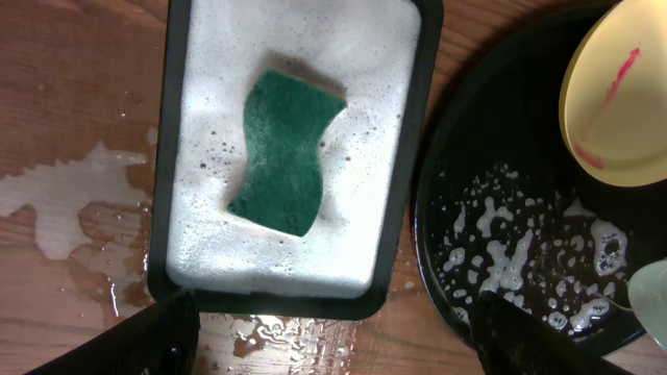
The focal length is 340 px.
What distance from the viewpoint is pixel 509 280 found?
0.34 m

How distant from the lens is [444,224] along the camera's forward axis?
0.32 metres

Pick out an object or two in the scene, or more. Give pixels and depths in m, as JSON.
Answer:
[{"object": "foamy rectangular tray", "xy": [270, 303], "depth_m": 0.289}, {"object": "puddle", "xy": [63, 203], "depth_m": 0.262}, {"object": "wet table", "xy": [63, 104], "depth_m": 0.250}, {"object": "green sponge", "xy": [287, 154], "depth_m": 0.262}]

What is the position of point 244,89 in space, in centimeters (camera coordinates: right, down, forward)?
(-6.9, -7.6, 25.9)

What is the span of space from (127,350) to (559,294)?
1.370ft

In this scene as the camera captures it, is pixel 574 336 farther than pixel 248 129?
Yes

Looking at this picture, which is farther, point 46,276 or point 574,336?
point 574,336

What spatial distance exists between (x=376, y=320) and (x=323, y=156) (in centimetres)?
17.4

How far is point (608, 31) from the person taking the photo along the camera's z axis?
28.4 centimetres

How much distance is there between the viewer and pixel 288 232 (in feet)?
0.89

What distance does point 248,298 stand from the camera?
288 mm

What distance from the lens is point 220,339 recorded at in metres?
0.31

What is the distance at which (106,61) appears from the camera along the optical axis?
0.25 m

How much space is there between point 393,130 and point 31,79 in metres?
0.28

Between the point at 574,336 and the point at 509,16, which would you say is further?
the point at 574,336

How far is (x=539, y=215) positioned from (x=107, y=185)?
0.39 metres

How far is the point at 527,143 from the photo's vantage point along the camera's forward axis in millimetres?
320

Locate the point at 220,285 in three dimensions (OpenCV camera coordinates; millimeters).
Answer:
(-96, 82, 284)
